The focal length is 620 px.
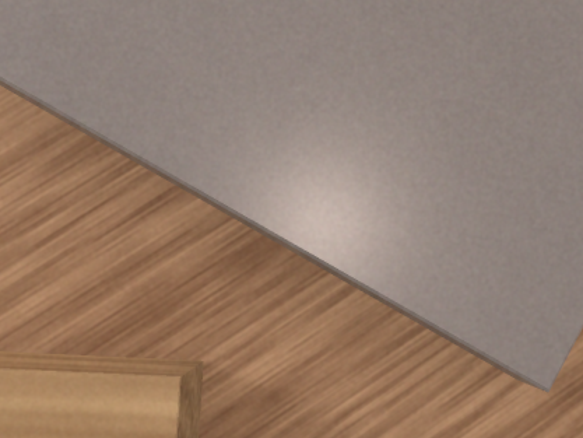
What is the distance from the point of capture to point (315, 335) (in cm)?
17.3

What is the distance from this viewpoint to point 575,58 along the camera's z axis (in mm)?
156

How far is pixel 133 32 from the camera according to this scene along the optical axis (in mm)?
159

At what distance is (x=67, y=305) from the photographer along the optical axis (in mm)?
176

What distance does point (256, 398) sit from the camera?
0.563 ft

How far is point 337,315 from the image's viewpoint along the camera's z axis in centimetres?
17.4

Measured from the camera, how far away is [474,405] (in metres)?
0.170

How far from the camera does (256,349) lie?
0.568 ft

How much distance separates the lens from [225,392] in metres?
0.172
